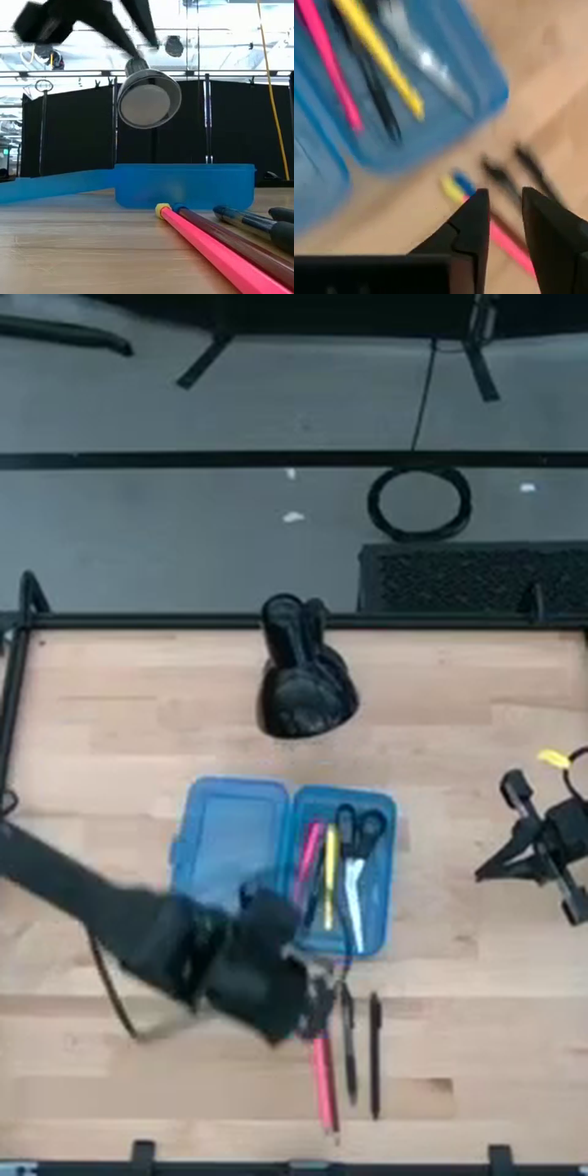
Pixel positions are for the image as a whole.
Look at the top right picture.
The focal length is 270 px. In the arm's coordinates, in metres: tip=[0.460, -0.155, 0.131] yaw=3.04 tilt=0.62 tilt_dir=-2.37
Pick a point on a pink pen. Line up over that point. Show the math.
Pink pen: at (329, 66)
Going straight down, the gripper lands at: (426, 188)
Error right in the picture ≈ -0.079 m
Error up in the picture ≈ 0.093 m
Picture right, in the arm's axes = (cos(yaw), sin(yaw)) = (cos(3.04), sin(3.04)) = (-0.995, 0.101)
Picture up, in the arm's axes = (-sin(yaw), cos(yaw)) = (-0.101, -0.995)
Move = error right * picture right + error up * picture up = -0.079 * (-0.995, 0.101) + 0.093 * (-0.101, -0.995) = (0.069, -0.101) m
Target = tip + move = (0.460, -0.155) + (0.069, -0.101) = (0.529, -0.256) m
Distance to move = sqrt(0.069^2 + (-0.101)^2) = 0.122 m
Lined up to begin with (within 0.02 m)? 0.122 >= 0.02, so no
